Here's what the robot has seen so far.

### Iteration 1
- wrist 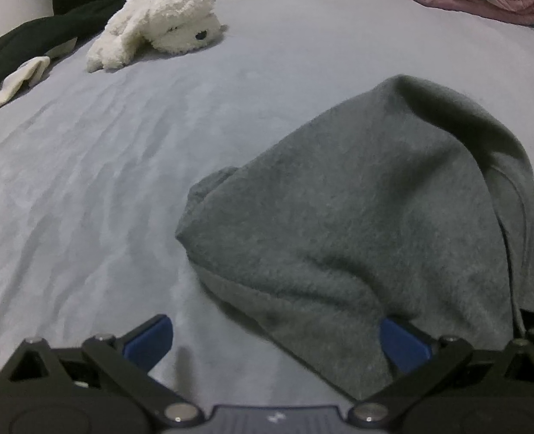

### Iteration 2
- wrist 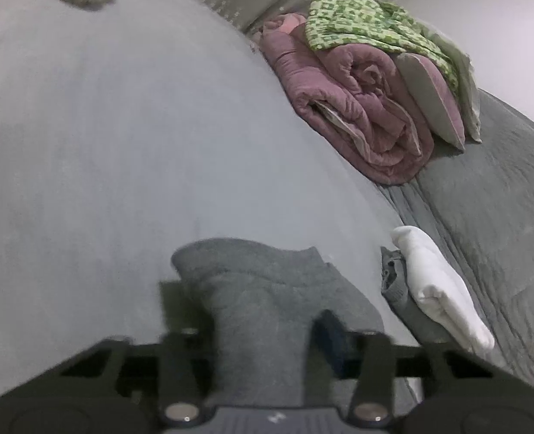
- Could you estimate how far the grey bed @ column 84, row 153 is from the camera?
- The camera is 0.153 m from the grey bed @ column 84, row 153.
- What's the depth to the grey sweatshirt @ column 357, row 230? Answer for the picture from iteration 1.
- Estimated at 0.136 m.
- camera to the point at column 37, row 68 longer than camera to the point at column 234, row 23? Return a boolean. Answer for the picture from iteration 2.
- False
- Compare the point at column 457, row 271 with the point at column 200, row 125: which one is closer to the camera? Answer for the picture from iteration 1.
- The point at column 457, row 271 is closest.
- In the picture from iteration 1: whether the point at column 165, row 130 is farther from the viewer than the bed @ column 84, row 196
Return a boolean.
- True
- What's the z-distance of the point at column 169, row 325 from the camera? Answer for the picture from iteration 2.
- Depth: 0.129 m.
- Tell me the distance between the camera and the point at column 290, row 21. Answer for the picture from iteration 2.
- Depth: 1.599 m.
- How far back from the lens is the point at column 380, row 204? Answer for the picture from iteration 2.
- Depth: 0.796 m.
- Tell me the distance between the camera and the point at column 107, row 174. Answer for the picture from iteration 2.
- It's roughly 0.157 m from the lens.
